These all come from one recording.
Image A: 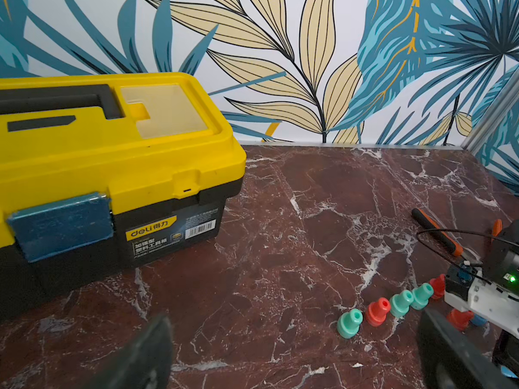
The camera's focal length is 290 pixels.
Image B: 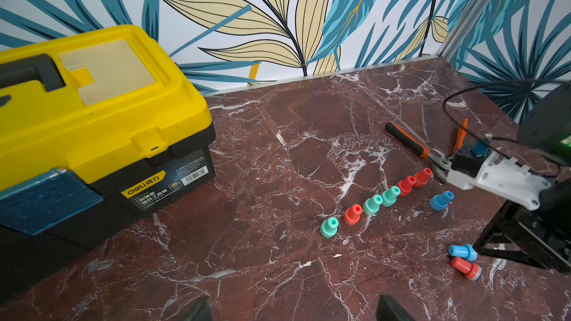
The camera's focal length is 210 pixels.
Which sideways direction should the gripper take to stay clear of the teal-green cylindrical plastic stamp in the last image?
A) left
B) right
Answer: A
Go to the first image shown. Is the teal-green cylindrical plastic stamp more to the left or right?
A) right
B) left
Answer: A
